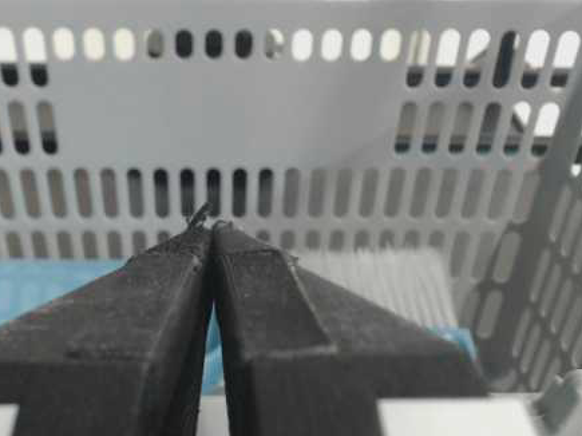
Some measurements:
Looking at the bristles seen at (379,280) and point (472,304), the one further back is point (472,304).
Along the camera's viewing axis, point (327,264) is 526 millimeters out.
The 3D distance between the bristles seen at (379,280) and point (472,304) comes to 109 millimeters.
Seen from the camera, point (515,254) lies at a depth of 578 millimeters.
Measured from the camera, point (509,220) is 568 millimeters away.
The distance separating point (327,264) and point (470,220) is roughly 107 millimeters.
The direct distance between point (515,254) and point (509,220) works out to 26 millimeters.
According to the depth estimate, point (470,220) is 567 millimeters from the camera.
